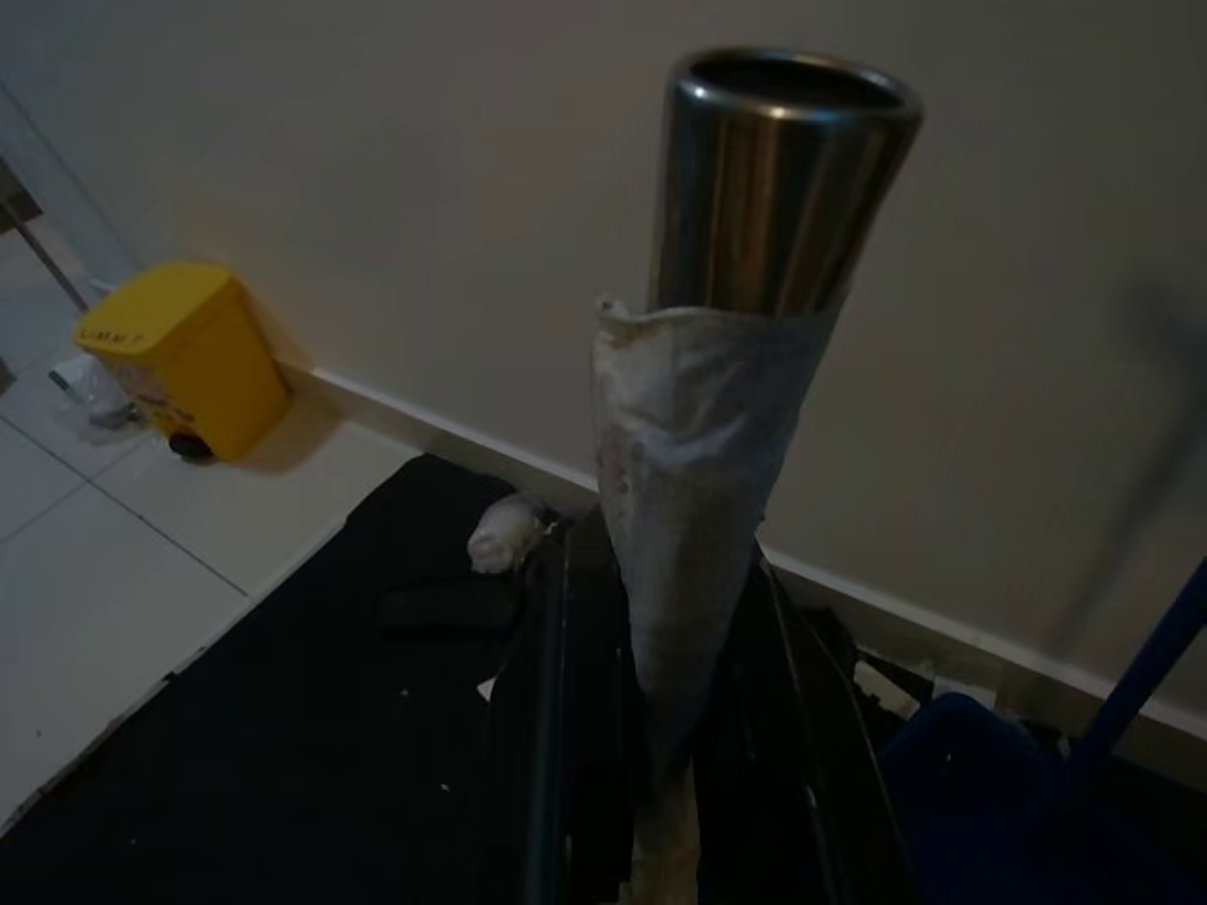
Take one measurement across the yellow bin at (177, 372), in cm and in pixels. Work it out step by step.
Physical span ≈ 20.1 cm
Endpoints: (141, 406), (246, 309)
Apparent span = √((246 - 141)² + (406 - 309)²) = 143 px
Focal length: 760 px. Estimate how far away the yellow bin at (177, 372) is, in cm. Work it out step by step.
Distance = focal length · physical span / apparent span = 760 · 20.1 / 143 = 106.8 cm
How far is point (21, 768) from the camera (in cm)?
82.3
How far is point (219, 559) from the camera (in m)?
0.975
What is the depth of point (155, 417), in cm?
108.4
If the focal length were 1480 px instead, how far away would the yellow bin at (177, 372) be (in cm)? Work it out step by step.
Distance = focal length · physical span / apparent span = 1480 · 20.1 / 143 = 208.0 cm
